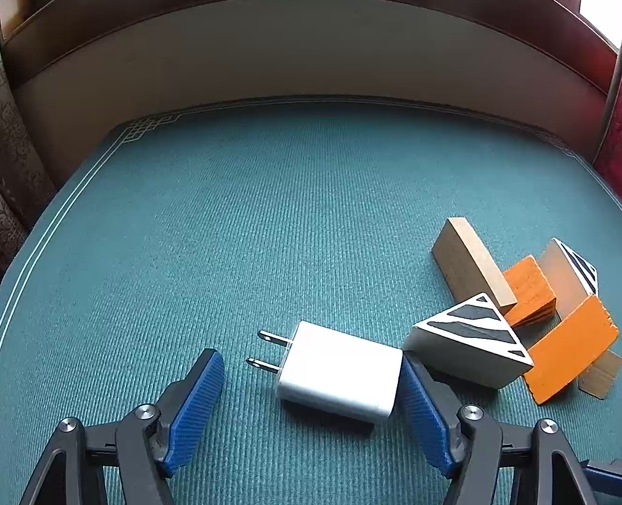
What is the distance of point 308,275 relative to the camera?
155 mm

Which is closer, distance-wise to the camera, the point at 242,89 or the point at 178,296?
the point at 178,296

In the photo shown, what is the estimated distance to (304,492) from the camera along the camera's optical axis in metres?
0.083

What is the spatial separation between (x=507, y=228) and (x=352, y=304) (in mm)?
144

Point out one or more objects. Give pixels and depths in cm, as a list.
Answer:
- striped white wedge (466, 343): 9.5 cm
- white plug charger (340, 372): 9.7 cm

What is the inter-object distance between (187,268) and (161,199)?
8.4 centimetres

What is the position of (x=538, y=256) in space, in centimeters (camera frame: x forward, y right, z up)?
(16.7, 16.9, 0.1)

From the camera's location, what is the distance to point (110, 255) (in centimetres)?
16.6

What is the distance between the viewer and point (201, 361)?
99 mm

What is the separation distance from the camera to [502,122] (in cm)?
35.4

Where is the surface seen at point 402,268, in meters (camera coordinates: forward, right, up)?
(0.158, 0.052, -0.009)

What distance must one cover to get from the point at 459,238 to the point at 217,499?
0.166m

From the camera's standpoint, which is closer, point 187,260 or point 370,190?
point 187,260

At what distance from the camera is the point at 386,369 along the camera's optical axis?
0.322 ft

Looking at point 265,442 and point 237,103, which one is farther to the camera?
point 237,103

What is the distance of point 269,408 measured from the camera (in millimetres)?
107

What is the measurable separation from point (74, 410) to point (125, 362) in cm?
4.4

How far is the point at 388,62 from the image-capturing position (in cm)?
32.9
